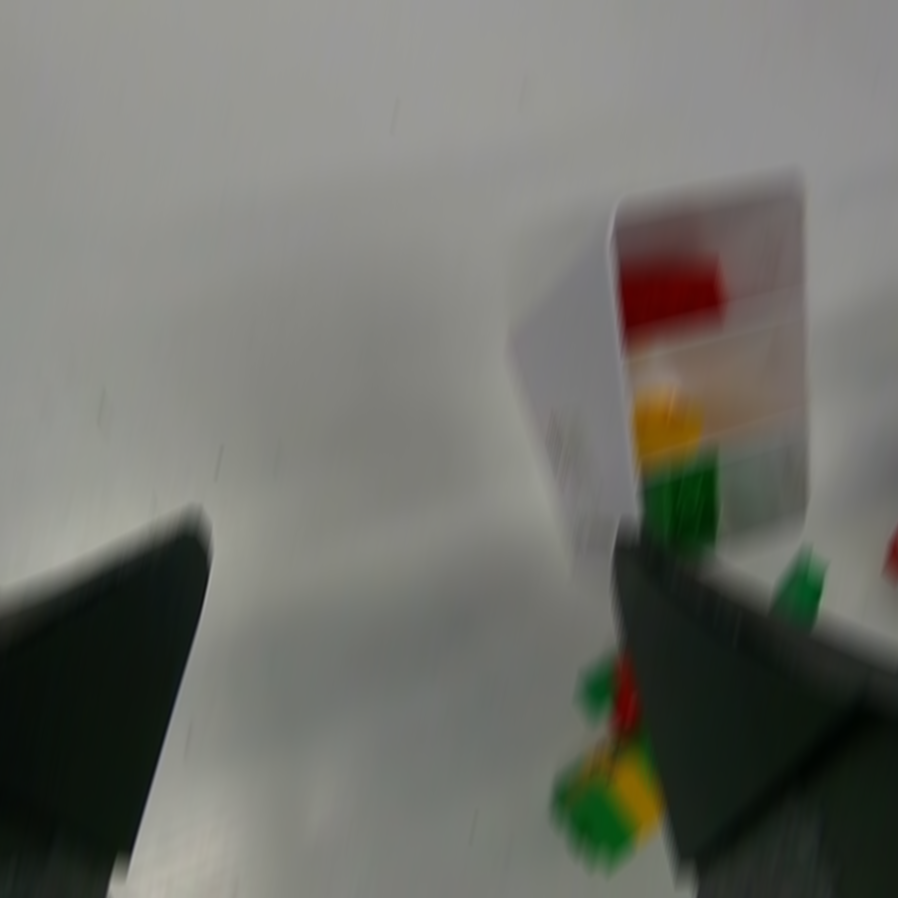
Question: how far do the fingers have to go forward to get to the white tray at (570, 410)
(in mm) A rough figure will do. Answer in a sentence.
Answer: Ignoring sideways offset, the white tray at (570, 410) is ahead of the fingertips along the tool axis by 157 mm.

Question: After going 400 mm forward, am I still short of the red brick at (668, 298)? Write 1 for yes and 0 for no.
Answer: 0

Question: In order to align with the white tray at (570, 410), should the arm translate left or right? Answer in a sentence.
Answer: With respect to the fingers, the white tray at (570, 410) is located on the right.

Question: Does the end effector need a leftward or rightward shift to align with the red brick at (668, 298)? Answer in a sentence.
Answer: To grasp the red brick at (668, 298), the jaws have to slide right.

